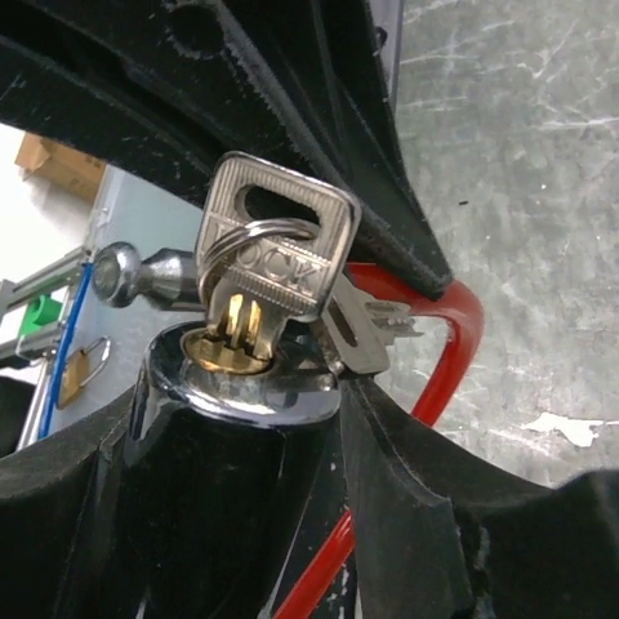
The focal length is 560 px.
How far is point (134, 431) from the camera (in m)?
0.100
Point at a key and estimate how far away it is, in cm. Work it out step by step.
Position in the image: (275, 280)
Edge pixels: (231, 349), (297, 173)
Span in pixels = √((297 - 231)² + (349 - 173)²) = 188 px
Actual span ≈ 3.7 cm
Depth = focal length × actual span / span in pixels = 560 × 3.7 / 188 = 11.0 cm
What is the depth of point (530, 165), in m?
0.360
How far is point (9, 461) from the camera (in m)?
0.085
